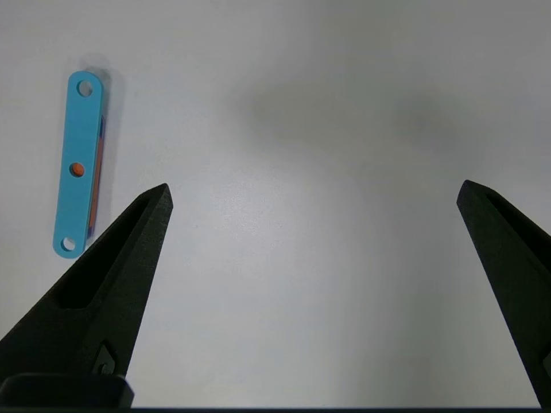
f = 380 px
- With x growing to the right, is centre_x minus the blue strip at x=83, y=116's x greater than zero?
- yes
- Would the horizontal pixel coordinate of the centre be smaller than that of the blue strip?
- no
